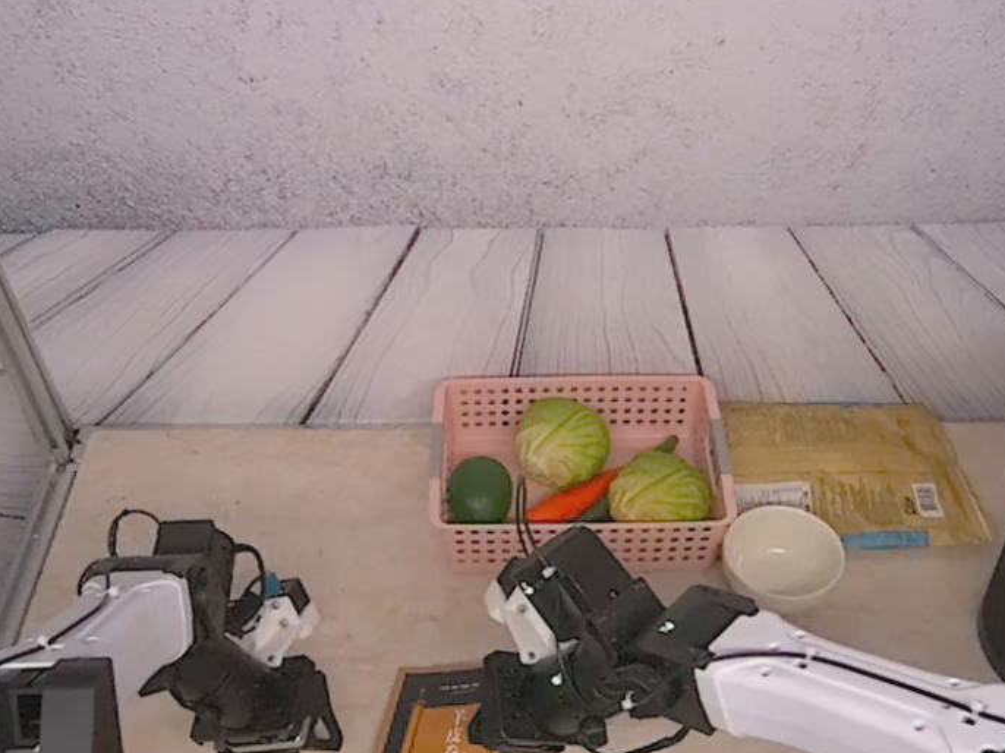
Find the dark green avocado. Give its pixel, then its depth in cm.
(478, 490), 112.6 cm
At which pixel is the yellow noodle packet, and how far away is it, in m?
(891, 475), 1.163 m
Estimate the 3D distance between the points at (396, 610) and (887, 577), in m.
0.489
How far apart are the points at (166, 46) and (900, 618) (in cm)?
85.8
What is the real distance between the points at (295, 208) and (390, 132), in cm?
12.7
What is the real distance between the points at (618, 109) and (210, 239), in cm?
41.7
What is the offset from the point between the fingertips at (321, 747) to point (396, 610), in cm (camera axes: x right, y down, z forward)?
4.9, -10.6, 13.4
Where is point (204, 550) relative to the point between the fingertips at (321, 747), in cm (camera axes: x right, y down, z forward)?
-6.9, -17.4, -11.2
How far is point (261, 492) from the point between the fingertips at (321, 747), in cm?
34.7
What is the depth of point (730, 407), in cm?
123.1
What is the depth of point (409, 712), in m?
0.989
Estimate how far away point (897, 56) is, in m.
0.954
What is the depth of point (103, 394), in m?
1.238
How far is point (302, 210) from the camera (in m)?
1.069
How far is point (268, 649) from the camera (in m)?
0.890
